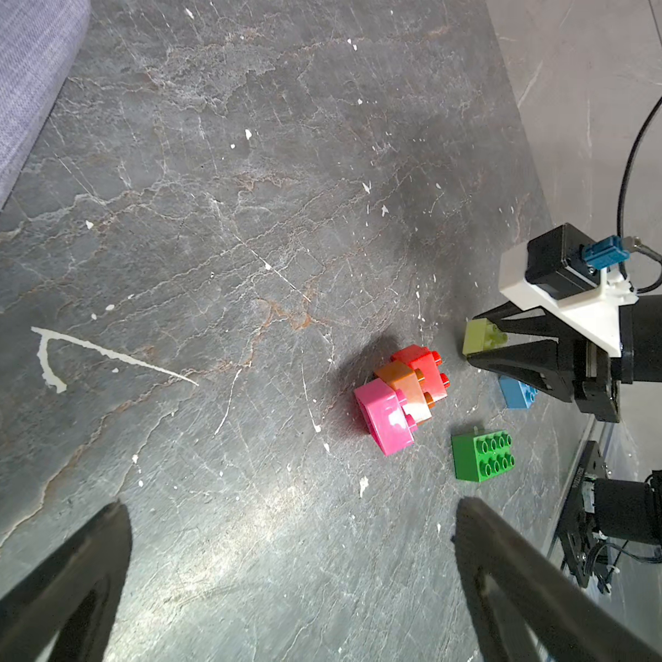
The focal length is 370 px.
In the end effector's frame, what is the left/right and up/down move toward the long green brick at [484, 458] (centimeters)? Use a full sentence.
To center the long green brick at [484, 458] on the tool axis, the gripper moves 15.5 cm right and 14.4 cm down.
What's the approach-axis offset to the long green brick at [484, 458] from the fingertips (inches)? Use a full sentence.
Ignoring sideways offset, the long green brick at [484, 458] is ahead of the fingertips along the gripper's axis by 6.2 in.
